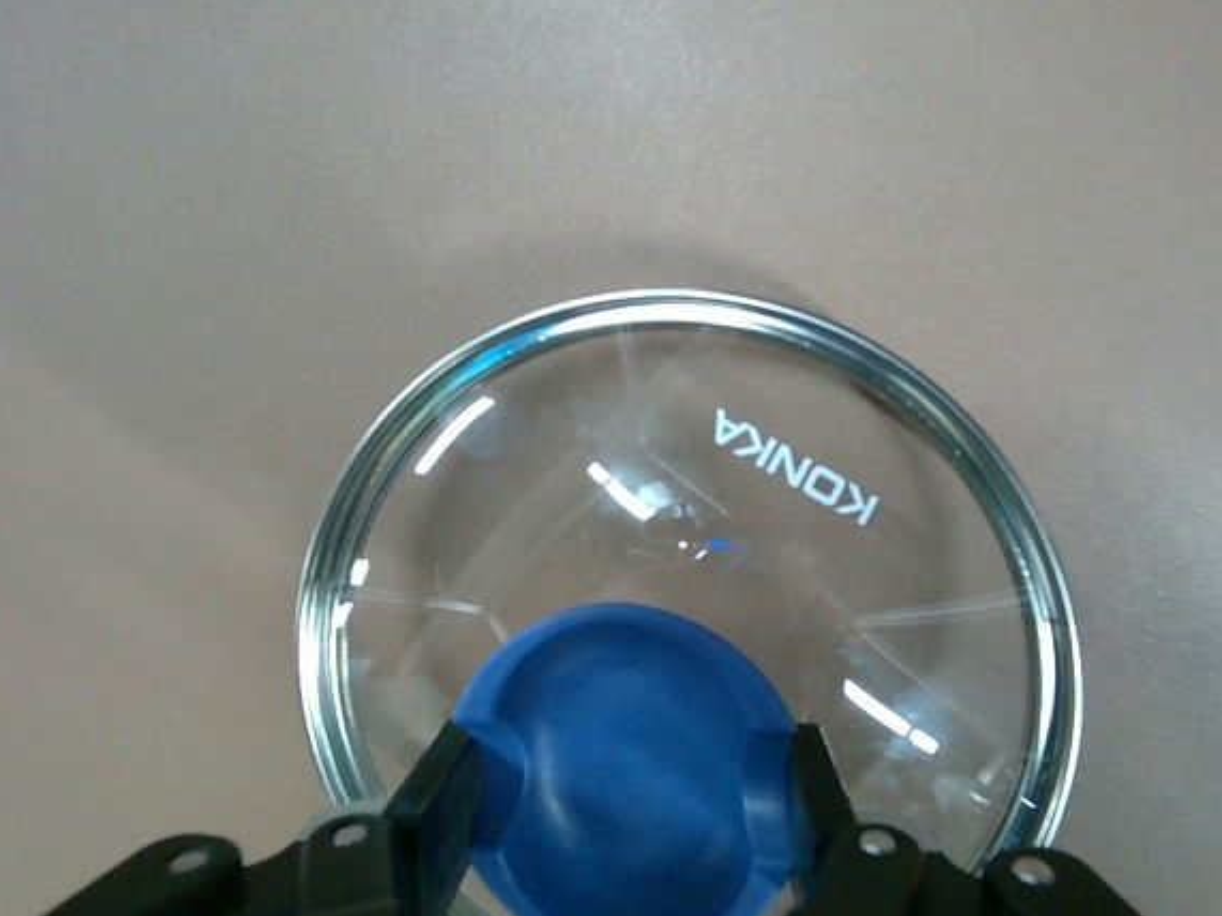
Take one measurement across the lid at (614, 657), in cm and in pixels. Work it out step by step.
True size ≈ 16.0 cm
Endpoints: (327, 789), (1012, 475)
Size in the image = sqrt((1012 - 327)^2 + (789 - 475)^2) = 754 px
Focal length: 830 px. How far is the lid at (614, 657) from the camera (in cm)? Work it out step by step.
Depth = focal length * true size / size in the image = 830 * 16.0 / 754 = 17.6 cm
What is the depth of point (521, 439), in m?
0.19
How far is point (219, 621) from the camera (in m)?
0.24
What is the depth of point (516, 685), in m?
0.14
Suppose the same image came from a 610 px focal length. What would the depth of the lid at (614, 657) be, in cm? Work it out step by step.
Depth = focal length * true size / size in the image = 610 * 16.0 / 754 = 12.9 cm
